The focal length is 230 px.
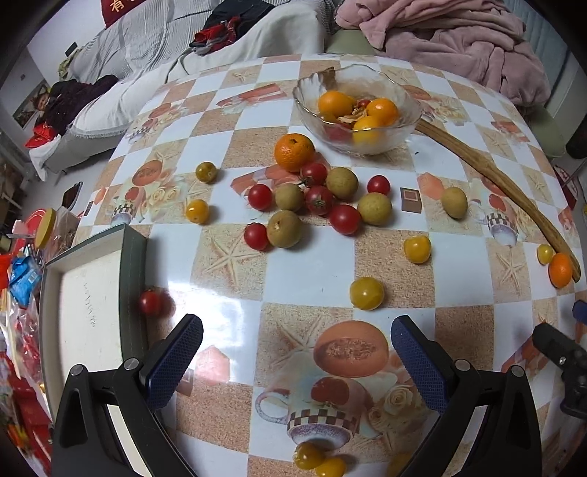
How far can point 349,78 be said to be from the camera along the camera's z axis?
20.6cm

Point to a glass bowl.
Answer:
[308, 92]

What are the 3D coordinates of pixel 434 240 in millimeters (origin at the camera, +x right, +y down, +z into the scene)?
(116, -9, 164)

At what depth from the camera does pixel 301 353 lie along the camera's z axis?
146mm

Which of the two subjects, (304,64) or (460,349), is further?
(304,64)

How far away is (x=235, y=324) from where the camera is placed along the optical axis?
0.159 meters

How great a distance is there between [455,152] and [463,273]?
5.60 inches

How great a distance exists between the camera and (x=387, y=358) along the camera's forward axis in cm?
13.7

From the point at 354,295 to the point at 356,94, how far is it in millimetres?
237

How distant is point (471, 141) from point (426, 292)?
8.75 inches

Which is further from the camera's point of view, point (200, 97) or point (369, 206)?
point (200, 97)

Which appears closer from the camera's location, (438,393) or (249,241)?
(438,393)

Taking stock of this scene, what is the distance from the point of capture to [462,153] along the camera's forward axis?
0.611 feet

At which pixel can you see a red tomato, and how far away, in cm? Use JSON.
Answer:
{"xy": [150, 302], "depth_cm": 15.5}

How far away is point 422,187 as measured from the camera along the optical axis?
7.22 inches

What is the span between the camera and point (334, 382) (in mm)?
136

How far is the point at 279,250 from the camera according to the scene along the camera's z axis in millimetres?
176

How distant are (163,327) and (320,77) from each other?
11.75 inches

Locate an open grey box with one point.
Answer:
(92, 312)

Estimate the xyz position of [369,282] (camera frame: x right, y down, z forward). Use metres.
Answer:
(0.049, 0.021, 0.143)
